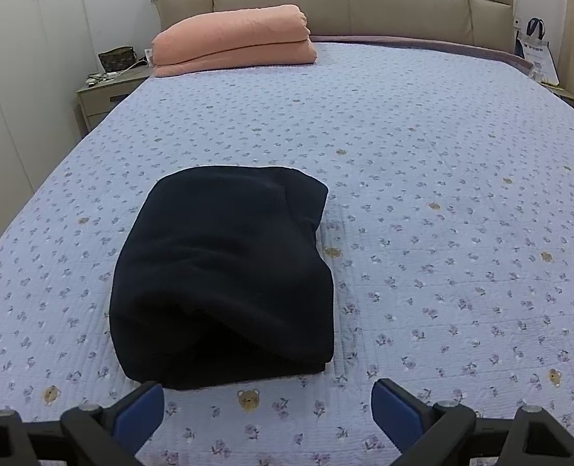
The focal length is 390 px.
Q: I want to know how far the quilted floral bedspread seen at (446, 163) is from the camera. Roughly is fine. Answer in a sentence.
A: The range from the camera to the quilted floral bedspread seen at (446, 163) is 716 millimeters.
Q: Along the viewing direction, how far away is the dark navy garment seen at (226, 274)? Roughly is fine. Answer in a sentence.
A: Looking through the camera, the dark navy garment seen at (226, 274) is about 361 millimeters away.
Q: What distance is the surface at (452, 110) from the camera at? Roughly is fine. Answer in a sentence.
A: The surface at (452, 110) has a depth from the camera of 987 millimeters.
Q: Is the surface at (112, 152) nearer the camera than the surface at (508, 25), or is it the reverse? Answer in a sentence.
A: For the surface at (112, 152) versus the surface at (508, 25), closer to the camera is the surface at (112, 152).
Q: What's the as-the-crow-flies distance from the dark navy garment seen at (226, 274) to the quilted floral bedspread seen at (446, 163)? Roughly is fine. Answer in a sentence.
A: The segment joining the dark navy garment seen at (226, 274) and the quilted floral bedspread seen at (446, 163) has a length of 549 millimeters.
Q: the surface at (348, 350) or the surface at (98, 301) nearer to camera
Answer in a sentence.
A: Between the surface at (348, 350) and the surface at (98, 301), the one closer to the camera is the surface at (348, 350).
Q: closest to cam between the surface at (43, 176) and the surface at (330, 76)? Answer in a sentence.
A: Out of the surface at (43, 176) and the surface at (330, 76), closest to the camera is the surface at (330, 76).
